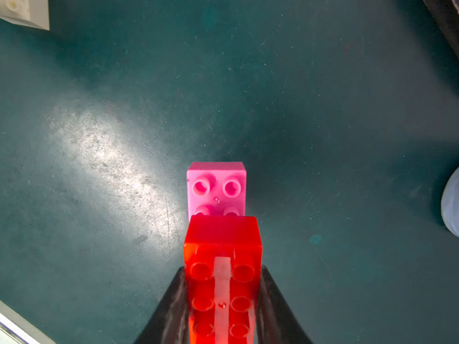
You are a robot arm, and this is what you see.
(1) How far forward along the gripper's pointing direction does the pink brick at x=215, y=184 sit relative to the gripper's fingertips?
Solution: Around 2.4 cm.
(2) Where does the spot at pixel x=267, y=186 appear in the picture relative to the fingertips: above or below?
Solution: Above.
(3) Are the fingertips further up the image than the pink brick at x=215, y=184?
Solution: No.
